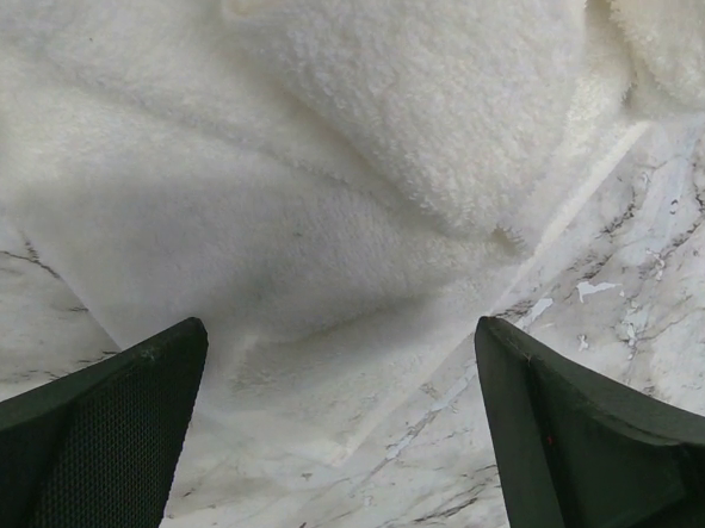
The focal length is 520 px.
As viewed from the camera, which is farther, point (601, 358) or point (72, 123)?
point (601, 358)

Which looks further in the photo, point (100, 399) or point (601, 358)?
point (601, 358)

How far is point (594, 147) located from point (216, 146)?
0.122 meters

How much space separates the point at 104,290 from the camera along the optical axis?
149mm

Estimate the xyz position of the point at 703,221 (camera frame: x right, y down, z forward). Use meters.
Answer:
(0.138, -0.017, 0.199)

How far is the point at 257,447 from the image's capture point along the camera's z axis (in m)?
0.188

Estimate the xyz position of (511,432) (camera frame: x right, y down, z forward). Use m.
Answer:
(0.036, 0.039, 0.117)

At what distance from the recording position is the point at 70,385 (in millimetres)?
94

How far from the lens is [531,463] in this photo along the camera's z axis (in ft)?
0.340

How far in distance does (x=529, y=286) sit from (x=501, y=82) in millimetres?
100

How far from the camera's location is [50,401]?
0.281 feet

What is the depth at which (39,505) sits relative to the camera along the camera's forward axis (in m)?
0.073

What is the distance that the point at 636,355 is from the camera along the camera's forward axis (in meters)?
0.222

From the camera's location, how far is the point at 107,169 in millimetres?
136

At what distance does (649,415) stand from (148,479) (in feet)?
0.316

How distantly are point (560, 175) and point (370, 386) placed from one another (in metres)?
0.099

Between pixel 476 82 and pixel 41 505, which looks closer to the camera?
pixel 41 505
